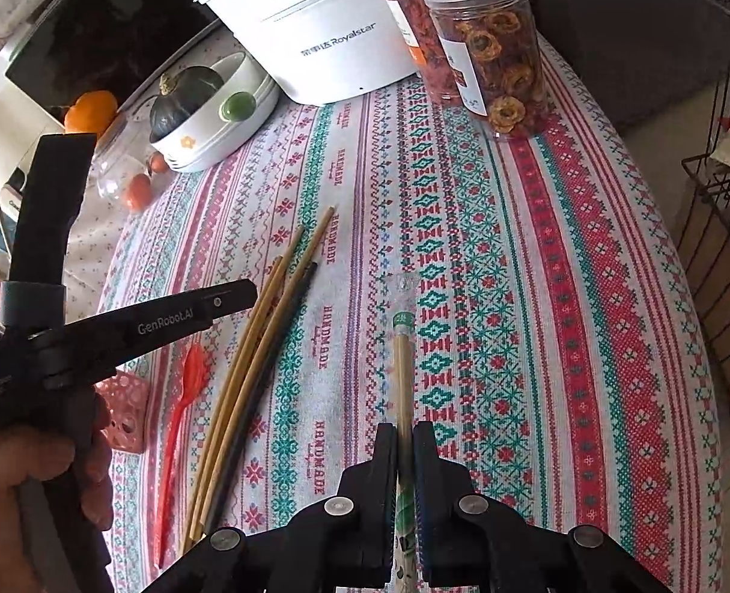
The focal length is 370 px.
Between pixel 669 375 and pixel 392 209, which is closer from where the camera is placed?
pixel 669 375

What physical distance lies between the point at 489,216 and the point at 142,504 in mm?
342

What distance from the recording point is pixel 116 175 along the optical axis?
16.00 inches

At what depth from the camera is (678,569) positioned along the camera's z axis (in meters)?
0.077

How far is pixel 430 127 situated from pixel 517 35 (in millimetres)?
110

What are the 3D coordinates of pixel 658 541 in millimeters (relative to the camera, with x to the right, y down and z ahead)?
(117, 96, 88)

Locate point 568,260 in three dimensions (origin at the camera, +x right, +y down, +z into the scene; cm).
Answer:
(10.2, -2.1, 16.7)

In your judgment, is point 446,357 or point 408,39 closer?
point 446,357

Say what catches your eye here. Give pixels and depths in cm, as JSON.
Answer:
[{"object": "red spoon", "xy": [192, 378], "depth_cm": 25.0}, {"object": "loose chopsticks", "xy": [255, 370], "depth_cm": 22.4}]

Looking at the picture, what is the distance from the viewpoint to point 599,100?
40.8 centimetres

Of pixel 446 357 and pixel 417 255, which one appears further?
pixel 417 255

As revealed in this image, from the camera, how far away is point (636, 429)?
0.381ft

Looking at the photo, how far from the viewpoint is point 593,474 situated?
0.119 m

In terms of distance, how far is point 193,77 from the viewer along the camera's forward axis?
328mm

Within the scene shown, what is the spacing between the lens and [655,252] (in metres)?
0.147

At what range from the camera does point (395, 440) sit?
0.359 ft

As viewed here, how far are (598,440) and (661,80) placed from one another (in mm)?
668

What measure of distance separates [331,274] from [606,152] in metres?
0.194
